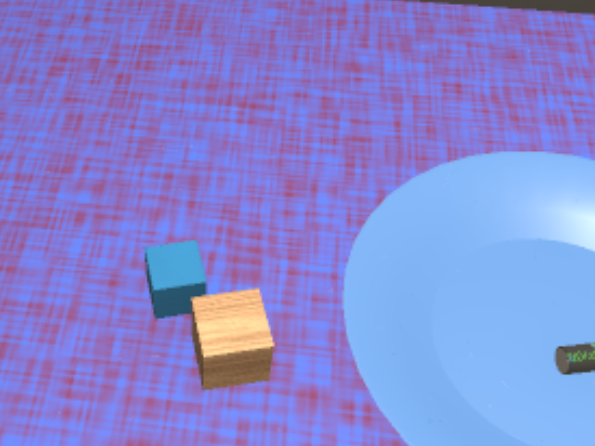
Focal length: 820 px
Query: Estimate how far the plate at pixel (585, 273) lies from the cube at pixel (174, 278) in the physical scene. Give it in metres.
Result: 0.228 m
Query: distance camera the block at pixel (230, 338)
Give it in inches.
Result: 15.3 in
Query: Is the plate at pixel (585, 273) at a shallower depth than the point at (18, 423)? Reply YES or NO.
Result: NO
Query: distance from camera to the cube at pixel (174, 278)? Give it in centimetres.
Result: 41.6 cm
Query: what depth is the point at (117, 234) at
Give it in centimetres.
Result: 46.5 cm
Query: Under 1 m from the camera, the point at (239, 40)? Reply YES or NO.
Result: YES
